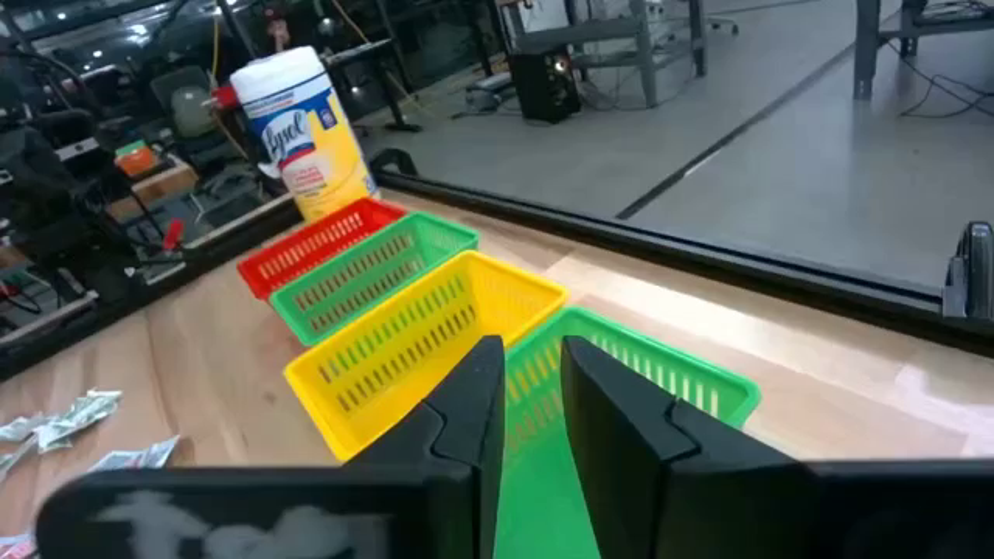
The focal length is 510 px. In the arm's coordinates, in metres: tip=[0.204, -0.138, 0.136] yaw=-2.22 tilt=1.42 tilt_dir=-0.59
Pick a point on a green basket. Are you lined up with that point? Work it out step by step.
Green basket: at (539, 482)
Spot straight below the gripper: below the image
Gap right in the image ≈ -0.037 m
Gap up in the image ≈ 0.086 m
Image right, in the arm's axes = (cos(yaw), sin(yaw)) = (cos(-2.22), sin(-2.22)) = (-0.605, -0.797)
Image up, in the arm's axes = (-sin(yaw), cos(yaw)) = (0.797, -0.605)
Move = gap right · image right + gap up · image up = -0.037 · (-0.605, -0.797) + 0.086 · (0.797, -0.605) = (0.091, -0.023) m
Goal = tip + move = (0.204, -0.138) + (0.091, -0.023) = (0.295, -0.161) m
Distance to move = √(0.091² + (-0.023)²) = 0.094 m
Lined up (within 0.02 m)? 0.094 ≥ 0.02, so no
